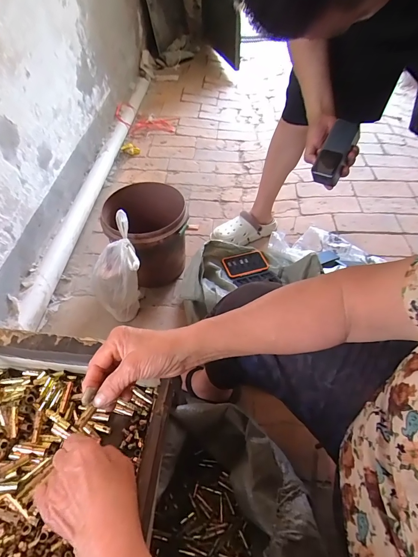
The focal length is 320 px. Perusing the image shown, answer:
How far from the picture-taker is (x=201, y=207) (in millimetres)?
1380

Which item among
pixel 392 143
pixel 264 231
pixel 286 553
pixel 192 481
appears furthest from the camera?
pixel 392 143

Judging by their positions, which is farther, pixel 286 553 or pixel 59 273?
pixel 59 273

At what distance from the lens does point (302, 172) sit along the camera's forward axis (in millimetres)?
1451

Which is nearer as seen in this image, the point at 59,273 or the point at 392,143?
the point at 59,273

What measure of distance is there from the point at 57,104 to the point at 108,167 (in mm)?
390

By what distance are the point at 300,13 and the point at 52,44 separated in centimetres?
108.1

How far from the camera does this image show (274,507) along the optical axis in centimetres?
51.2

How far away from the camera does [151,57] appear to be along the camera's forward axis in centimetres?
208.6

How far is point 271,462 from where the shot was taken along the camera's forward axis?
57.1 cm

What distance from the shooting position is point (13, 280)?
0.966 m

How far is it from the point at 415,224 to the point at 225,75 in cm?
182.7

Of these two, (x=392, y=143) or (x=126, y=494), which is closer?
(x=126, y=494)

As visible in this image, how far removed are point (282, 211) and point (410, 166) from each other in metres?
0.668

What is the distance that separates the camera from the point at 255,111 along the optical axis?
2119 mm

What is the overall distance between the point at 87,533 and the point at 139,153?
160.5 centimetres

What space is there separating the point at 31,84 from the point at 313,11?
3.160 ft

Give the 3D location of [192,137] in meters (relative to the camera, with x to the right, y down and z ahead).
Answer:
(-0.094, -0.785, 1.782)

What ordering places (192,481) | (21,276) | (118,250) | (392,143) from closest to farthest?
(192,481), (118,250), (21,276), (392,143)

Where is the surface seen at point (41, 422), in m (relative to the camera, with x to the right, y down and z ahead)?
(-0.212, 0.182, 0.407)

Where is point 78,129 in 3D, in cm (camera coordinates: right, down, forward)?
(-53.5, -61.1, 131.9)

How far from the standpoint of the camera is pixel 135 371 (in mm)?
347

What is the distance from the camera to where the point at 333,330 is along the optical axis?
0.382m
